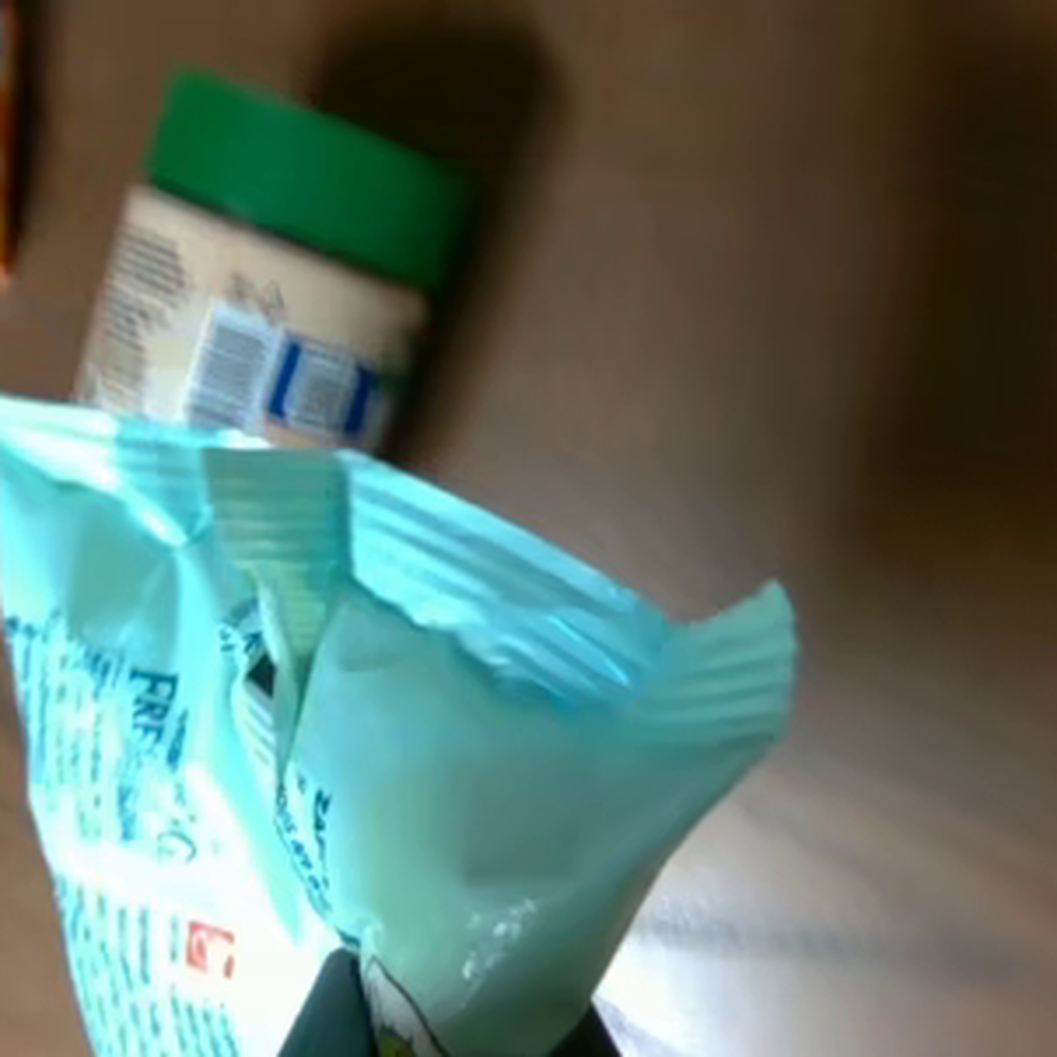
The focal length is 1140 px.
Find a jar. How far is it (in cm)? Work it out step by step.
Location: (285, 243)
Endpoints: (120, 229), (417, 333)
Size in the image = √((417 - 120)² + (333 - 229)²) = 315 px
Actual size ≈ 6.3 cm
Depth = focal length · actual size / size in the image = 1140 · 6.3 / 315 = 22.8 cm
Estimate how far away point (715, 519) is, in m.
0.248
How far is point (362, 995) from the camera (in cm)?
8.4
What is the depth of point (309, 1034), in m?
0.080
